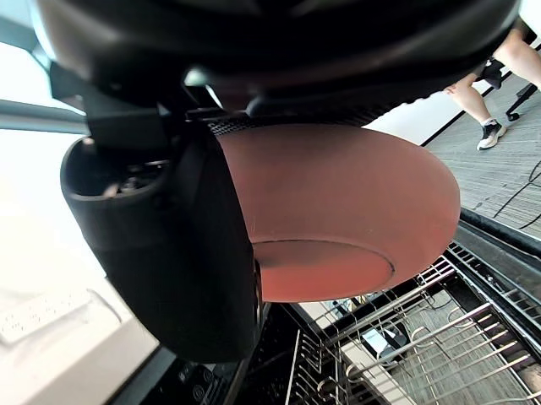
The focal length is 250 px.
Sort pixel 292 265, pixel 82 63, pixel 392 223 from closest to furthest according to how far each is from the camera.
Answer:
pixel 82 63 < pixel 392 223 < pixel 292 265

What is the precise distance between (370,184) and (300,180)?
2.6 cm

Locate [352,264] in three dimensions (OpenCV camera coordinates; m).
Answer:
(0.039, 0.028, 0.126)

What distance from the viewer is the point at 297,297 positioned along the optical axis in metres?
0.148

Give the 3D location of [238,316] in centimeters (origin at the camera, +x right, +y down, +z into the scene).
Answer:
(-1.0, 3.0, 6.9)

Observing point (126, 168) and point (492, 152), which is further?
point (492, 152)

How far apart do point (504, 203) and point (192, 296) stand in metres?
1.539

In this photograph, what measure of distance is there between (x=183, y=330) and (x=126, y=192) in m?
0.038

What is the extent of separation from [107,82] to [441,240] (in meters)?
0.128

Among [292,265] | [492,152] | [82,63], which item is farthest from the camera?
[492,152]

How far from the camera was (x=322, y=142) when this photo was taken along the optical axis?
87mm

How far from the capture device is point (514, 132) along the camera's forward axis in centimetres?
153.0

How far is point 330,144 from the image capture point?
0.287 feet

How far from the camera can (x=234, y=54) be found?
0.147ft

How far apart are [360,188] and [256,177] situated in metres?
0.037

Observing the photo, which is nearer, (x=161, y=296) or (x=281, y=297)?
(x=161, y=296)

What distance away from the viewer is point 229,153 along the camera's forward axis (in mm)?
86

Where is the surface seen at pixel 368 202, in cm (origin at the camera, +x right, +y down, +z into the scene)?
(3.4, -0.2, 9.3)

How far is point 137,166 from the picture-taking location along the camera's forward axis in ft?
0.174

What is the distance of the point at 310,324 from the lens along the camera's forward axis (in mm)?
623

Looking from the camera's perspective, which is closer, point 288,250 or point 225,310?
point 225,310

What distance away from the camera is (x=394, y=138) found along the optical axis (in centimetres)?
9.0
